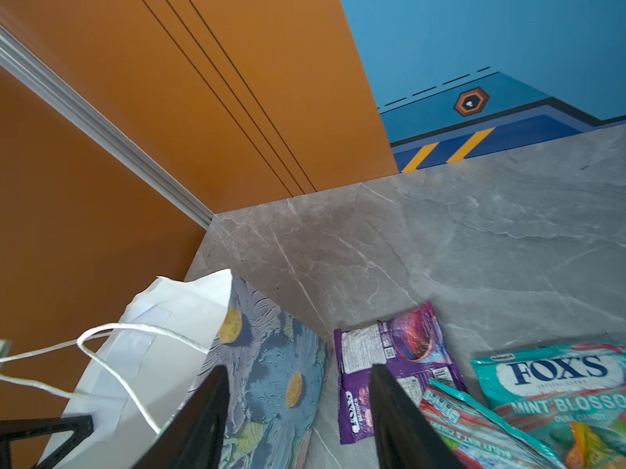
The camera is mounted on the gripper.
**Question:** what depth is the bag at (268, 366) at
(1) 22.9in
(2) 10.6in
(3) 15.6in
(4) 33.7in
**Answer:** (2)

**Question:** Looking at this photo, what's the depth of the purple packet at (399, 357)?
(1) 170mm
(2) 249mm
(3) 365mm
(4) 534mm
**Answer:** (3)

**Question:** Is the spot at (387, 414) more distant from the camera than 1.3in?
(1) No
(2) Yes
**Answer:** (2)

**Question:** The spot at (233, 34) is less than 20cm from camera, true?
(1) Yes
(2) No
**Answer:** (2)

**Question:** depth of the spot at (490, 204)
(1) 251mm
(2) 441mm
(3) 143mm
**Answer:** (2)

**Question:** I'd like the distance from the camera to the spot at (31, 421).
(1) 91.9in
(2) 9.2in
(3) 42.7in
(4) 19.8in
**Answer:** (2)

